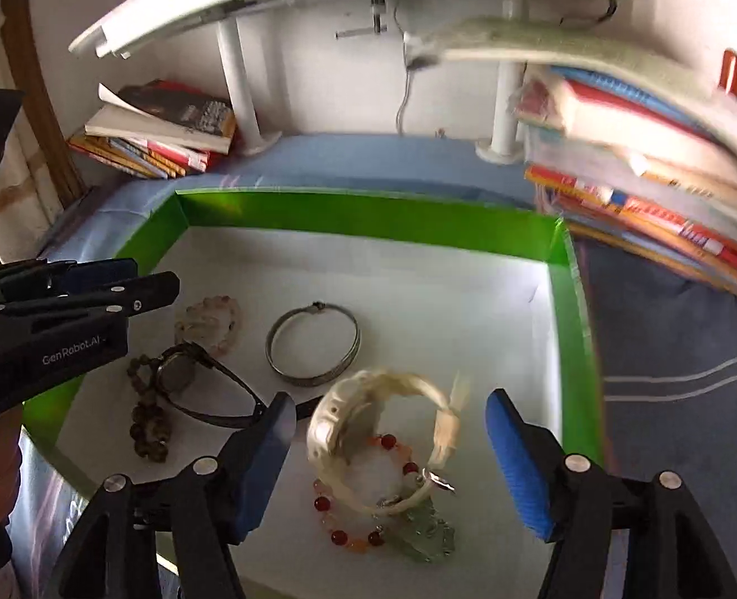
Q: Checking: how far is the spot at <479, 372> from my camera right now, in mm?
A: 192 mm
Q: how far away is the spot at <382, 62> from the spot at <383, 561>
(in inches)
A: 20.0 in
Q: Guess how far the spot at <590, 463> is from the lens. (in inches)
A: 2.6 in
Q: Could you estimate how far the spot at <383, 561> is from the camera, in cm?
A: 12.9 cm
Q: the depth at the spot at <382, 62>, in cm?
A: 38.0 cm
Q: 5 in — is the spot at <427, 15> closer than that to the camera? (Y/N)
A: N
